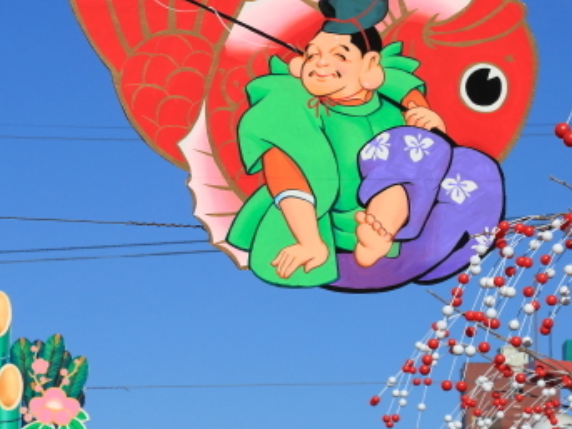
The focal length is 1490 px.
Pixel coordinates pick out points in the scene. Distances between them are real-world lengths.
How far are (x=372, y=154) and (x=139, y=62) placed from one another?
2432 mm

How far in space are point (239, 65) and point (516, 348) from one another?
13.2ft

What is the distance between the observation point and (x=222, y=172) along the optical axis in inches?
562

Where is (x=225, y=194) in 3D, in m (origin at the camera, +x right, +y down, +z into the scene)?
(-0.57, -0.19, 14.21)

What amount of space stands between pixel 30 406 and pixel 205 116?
20.1 metres

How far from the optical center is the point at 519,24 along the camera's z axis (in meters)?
15.1

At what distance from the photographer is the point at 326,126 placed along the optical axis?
47.6 feet

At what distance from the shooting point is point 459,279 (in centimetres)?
1286

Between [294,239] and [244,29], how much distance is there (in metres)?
2.53

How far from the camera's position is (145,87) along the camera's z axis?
47.2 feet

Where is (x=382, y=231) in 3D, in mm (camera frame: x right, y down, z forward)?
(902, 155, 13891)

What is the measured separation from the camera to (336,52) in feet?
49.5

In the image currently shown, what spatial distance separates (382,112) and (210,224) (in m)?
2.08

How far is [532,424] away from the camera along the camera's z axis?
17.7 m

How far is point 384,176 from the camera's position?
14.2m

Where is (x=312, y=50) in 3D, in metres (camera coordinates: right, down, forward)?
(0.27, -1.65, 15.03)

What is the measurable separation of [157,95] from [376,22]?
98.8 inches

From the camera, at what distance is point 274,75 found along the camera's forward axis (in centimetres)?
1504
